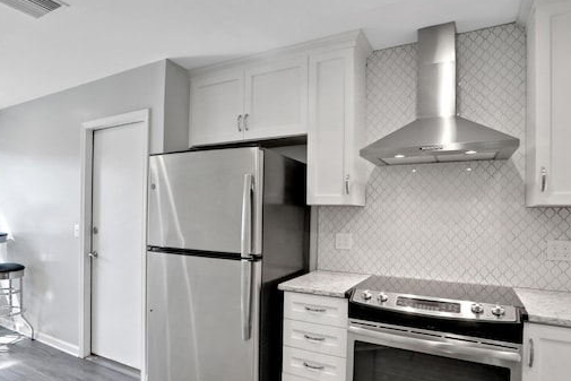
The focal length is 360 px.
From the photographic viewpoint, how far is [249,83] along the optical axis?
2850 mm

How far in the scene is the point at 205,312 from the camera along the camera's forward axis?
88.1 inches

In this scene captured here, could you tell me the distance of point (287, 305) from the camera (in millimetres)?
2243

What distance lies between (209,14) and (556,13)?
1.90 metres

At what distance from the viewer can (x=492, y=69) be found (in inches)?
96.8

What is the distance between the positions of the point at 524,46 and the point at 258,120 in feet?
5.74

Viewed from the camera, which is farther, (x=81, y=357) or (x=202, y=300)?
(x=81, y=357)

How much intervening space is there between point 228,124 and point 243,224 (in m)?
1.07

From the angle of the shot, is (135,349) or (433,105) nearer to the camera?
(433,105)

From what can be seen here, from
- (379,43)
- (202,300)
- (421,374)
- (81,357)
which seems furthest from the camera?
(81,357)

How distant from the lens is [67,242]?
11.2 feet

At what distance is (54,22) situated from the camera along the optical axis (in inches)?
89.6

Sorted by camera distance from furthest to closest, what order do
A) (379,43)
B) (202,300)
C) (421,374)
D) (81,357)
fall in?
(81,357), (379,43), (202,300), (421,374)

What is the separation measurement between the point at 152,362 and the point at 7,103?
3498 mm

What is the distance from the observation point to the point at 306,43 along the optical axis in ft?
8.62

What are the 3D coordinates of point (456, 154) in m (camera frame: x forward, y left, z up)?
(2.20, -0.99, 0.21)

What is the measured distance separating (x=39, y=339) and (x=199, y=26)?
3.52 metres

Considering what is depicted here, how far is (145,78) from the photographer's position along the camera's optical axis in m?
2.96

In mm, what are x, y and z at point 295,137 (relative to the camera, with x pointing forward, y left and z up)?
(2736, -68, 392)

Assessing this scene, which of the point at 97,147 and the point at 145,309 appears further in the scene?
the point at 97,147

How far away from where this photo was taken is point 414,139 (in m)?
2.22

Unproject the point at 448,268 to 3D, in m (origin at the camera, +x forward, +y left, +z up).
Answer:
(2.48, -1.08, -0.53)

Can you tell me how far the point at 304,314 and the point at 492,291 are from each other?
111 centimetres
